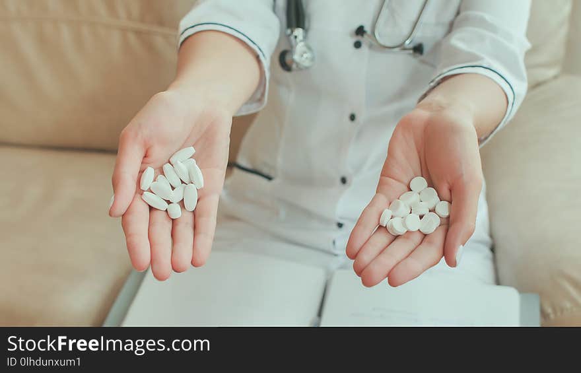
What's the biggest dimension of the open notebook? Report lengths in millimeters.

Around 348 mm long.

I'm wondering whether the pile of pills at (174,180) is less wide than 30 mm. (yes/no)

no

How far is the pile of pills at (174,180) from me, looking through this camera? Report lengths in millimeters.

Roughly 745 mm.

